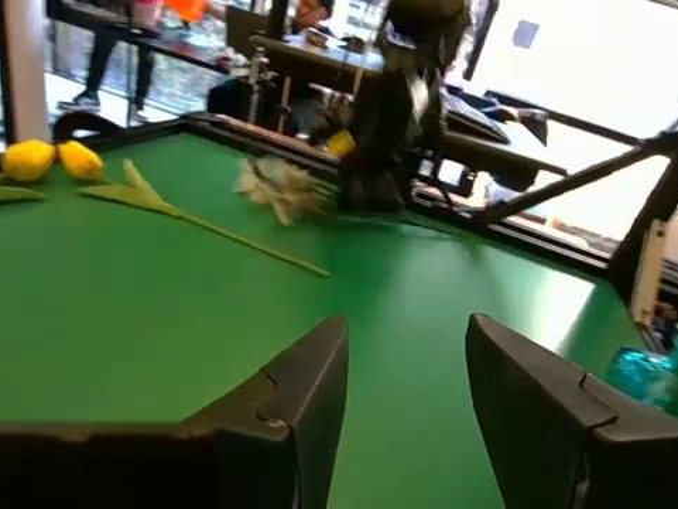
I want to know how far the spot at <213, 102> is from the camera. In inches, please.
approximately 101.3 in
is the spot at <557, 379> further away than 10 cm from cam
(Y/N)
N
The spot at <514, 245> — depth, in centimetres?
approximately 70.1 cm
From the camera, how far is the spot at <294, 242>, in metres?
approximately 0.536 m
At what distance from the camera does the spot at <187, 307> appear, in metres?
approximately 0.385 m
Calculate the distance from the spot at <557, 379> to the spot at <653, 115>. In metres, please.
approximately 3.693 m
